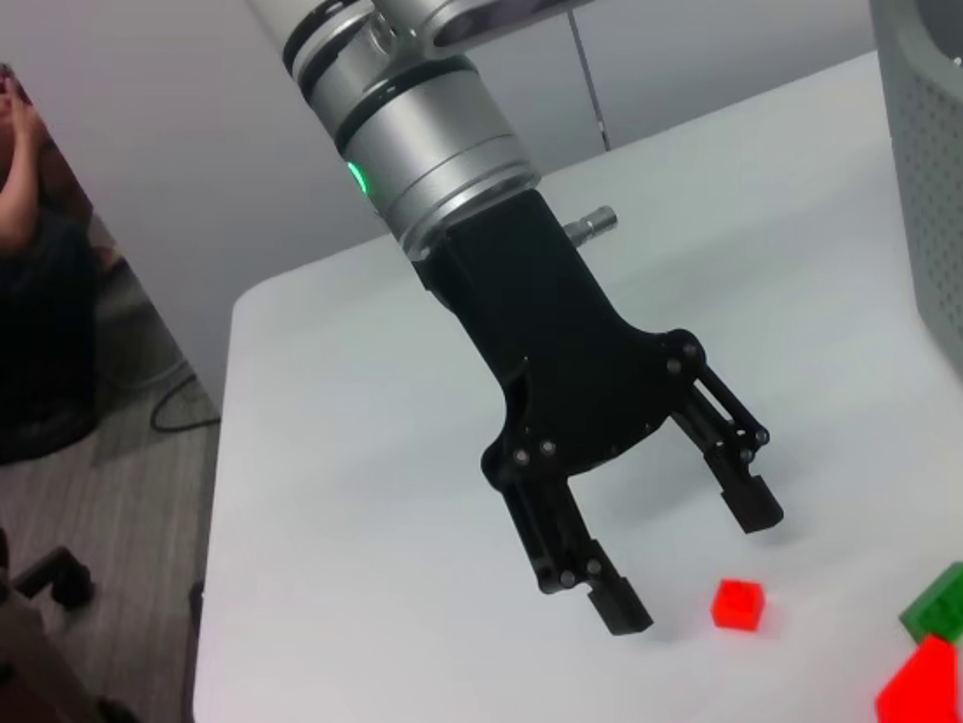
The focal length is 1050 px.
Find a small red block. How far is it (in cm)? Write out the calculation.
Pixel: (735, 607)
Endpoints: (734, 630), (740, 580)
Size in pixels = √((740 - 734)² + (630 - 580)²) = 50 px
Real size ≈ 1.8 cm
Distance from the camera = focal length · real size / size in pixels = 1050 · 1.8 / 50 = 37.8 cm
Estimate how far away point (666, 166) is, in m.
0.71
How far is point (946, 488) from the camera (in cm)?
41.4
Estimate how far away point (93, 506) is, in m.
1.94
